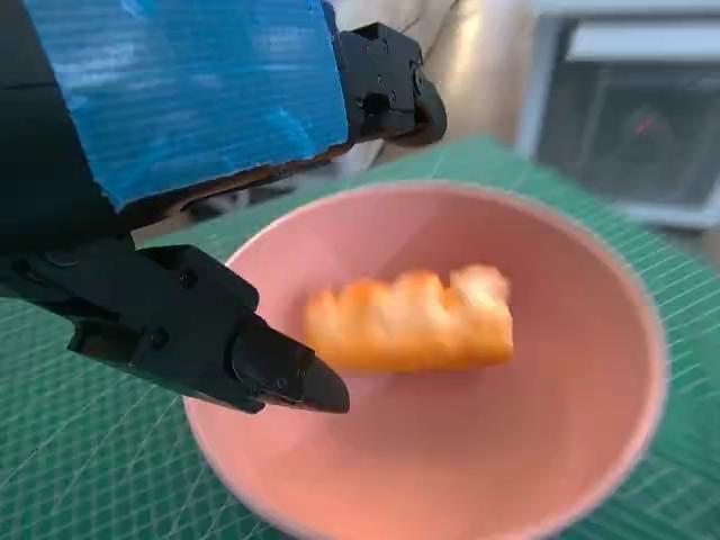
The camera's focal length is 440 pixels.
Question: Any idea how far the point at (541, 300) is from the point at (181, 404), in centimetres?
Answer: 22.5cm

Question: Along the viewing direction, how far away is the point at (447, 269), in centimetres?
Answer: 26.5cm

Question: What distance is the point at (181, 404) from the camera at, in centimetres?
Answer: 27.8cm

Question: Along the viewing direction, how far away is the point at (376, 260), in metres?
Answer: 0.268m

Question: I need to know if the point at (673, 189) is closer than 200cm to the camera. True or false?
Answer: true

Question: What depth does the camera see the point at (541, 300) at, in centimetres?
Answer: 23.3cm

